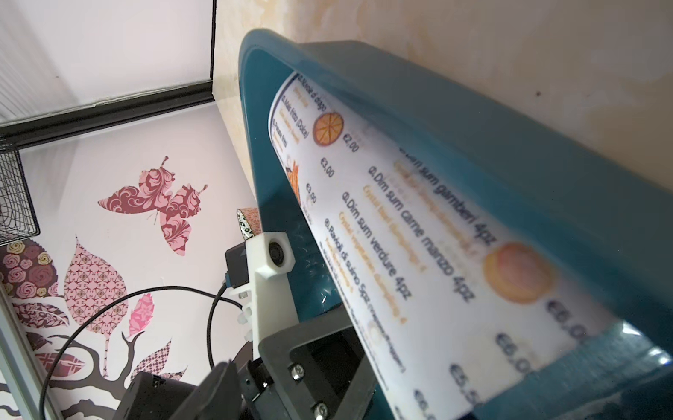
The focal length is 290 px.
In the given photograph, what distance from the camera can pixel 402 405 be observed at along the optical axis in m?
0.062

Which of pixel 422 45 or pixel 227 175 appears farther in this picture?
pixel 227 175

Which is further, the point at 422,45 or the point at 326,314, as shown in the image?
the point at 326,314

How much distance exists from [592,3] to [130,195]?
65.0cm

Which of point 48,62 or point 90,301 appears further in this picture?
point 90,301

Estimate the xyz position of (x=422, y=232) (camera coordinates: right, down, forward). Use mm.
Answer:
(20, 5, 70)

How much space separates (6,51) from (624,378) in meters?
0.610

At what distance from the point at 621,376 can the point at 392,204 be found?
0.122 meters

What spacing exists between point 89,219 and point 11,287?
0.146 m

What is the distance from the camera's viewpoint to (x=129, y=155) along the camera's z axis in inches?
21.23

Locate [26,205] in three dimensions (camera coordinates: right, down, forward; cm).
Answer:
(-52.0, -0.6, 45.0)

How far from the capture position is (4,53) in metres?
0.331

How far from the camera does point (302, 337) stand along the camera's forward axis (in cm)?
16.4

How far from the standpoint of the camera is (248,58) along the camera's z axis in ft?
0.480

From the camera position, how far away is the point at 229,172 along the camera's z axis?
0.616 metres

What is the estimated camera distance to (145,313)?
522 mm

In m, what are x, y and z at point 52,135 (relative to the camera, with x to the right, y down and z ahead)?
(-0.496, -0.121, 0.473)

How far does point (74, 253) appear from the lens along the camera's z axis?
0.485 m

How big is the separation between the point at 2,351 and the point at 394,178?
657 mm

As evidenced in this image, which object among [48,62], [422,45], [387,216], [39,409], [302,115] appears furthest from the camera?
[39,409]

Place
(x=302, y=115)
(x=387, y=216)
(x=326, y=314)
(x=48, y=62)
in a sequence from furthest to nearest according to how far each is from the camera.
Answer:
(x=48, y=62) → (x=326, y=314) → (x=302, y=115) → (x=387, y=216)

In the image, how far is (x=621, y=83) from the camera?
3.51 inches
